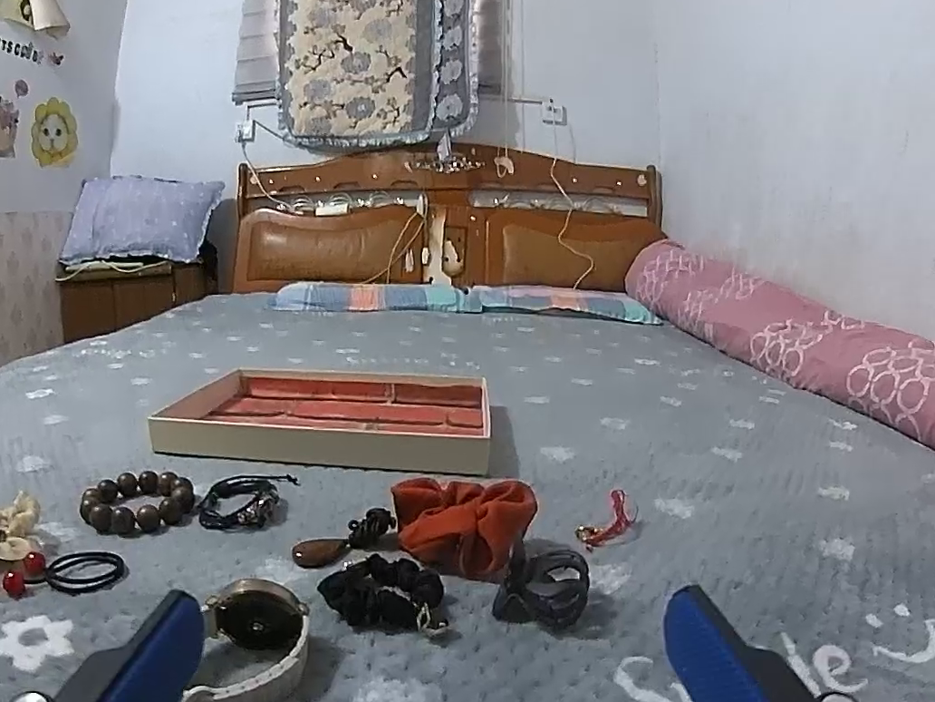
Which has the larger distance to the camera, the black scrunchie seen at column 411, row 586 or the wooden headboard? Farther: the wooden headboard
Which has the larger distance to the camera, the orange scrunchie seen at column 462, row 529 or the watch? Farther: the orange scrunchie
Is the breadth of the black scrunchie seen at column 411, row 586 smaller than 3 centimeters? no
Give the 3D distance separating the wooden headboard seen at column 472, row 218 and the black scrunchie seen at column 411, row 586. ~204.7 centimeters
